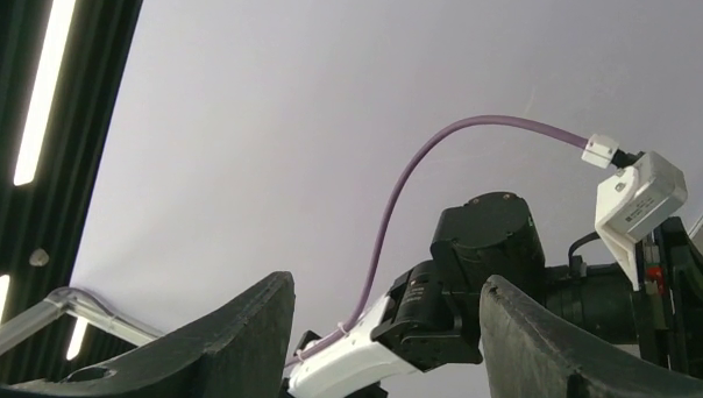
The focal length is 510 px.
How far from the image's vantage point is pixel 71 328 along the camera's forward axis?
349.0cm

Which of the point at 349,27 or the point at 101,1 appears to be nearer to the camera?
the point at 349,27

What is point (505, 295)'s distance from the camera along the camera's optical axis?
0.12 meters

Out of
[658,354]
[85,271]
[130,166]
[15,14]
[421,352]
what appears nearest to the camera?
[658,354]

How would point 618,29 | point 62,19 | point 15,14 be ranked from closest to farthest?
point 618,29, point 15,14, point 62,19

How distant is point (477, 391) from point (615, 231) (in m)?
0.75

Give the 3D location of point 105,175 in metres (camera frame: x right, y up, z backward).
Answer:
(-0.440, 0.042, -0.945)

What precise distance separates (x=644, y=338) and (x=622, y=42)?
58.7cm

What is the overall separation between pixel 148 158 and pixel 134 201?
0.09 m

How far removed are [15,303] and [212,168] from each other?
2541mm

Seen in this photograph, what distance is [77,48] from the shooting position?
2457 mm

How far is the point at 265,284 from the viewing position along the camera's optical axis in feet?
0.43

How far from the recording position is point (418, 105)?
81.2cm

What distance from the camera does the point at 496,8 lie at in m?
0.75

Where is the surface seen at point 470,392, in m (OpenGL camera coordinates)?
(0.232, -0.376, -0.943)

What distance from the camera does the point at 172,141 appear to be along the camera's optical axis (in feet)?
2.96

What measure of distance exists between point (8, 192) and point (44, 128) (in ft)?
1.10

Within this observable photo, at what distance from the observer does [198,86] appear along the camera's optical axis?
0.87m

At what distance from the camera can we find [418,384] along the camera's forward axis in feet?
3.14

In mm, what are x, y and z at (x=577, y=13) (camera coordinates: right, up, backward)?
(337, 276, -730)

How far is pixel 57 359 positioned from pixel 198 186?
325.0cm

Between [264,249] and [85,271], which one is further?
[85,271]

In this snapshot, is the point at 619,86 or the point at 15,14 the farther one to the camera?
the point at 15,14
